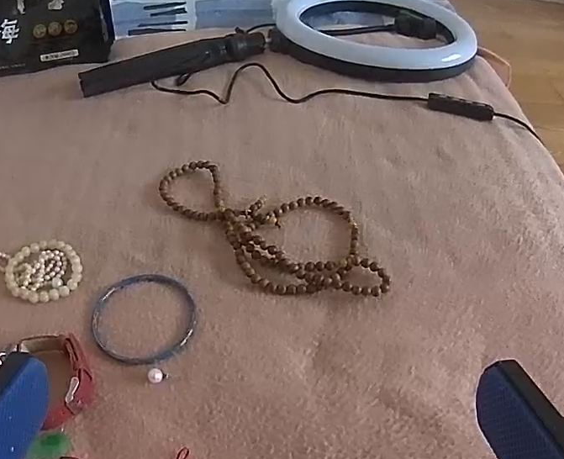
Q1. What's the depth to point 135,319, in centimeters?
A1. 32.3 centimeters

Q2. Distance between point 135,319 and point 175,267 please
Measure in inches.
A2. 1.9 inches

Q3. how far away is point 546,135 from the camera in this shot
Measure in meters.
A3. 1.036 meters

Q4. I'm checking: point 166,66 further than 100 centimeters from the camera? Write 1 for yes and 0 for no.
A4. 0

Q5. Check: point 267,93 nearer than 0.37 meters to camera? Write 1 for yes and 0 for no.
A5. 0

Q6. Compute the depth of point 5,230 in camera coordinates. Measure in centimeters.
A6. 37.6 centimeters

